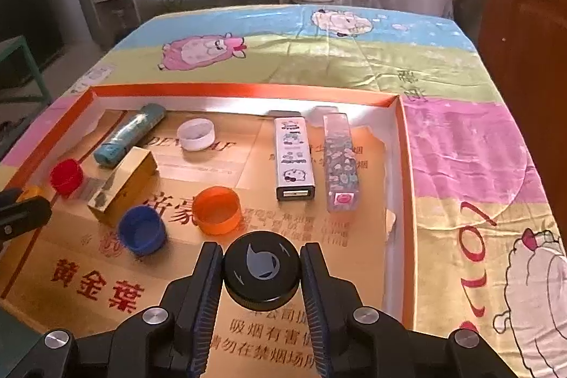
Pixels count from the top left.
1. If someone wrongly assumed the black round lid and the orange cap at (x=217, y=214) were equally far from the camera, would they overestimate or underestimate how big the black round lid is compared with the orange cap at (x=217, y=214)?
overestimate
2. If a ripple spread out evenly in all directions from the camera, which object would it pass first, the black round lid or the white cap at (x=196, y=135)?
the black round lid
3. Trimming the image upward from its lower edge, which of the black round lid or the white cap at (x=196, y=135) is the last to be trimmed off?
the white cap
